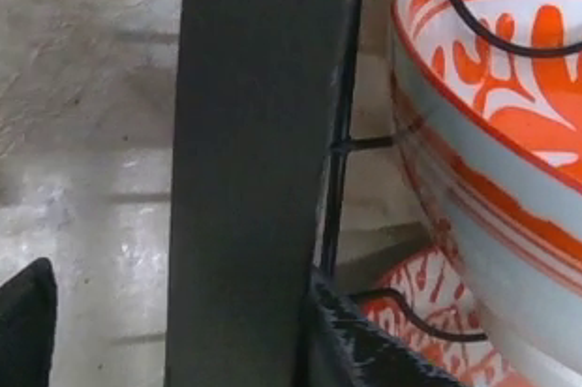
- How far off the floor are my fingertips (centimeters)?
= 2.9
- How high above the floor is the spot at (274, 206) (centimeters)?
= 6.7
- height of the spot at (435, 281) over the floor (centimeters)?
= 1.7
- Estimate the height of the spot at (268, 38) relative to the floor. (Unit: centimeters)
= 6.2
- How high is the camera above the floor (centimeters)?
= 15.2
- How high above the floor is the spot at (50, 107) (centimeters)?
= 0.0
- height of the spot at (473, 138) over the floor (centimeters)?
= 7.1
